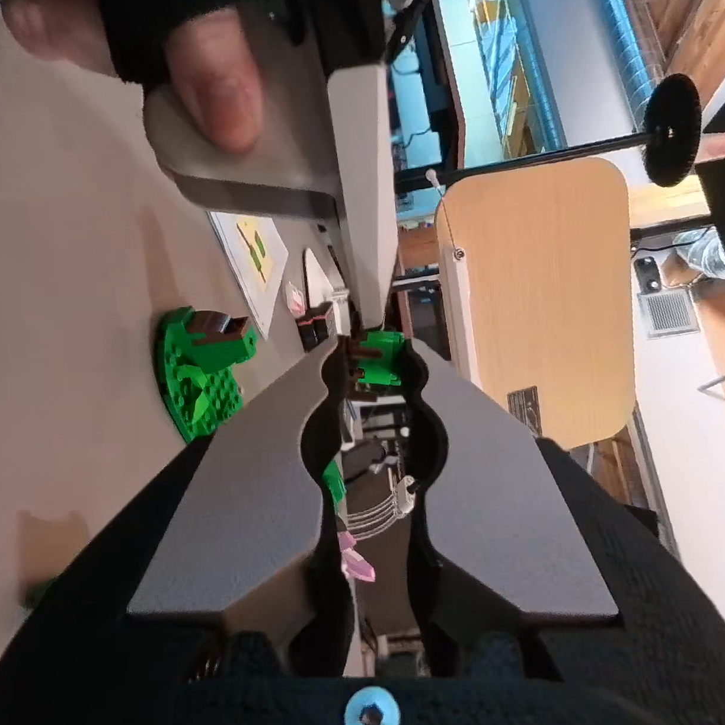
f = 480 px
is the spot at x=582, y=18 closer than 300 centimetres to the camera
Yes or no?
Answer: no
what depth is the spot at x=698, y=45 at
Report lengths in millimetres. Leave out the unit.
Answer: 3880
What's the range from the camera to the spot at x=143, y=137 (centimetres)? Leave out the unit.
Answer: 23.5
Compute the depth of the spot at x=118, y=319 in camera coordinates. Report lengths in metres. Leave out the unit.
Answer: 0.190
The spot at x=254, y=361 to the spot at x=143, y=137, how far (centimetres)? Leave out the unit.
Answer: 14.6
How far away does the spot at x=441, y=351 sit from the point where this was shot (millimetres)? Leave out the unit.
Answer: 2637
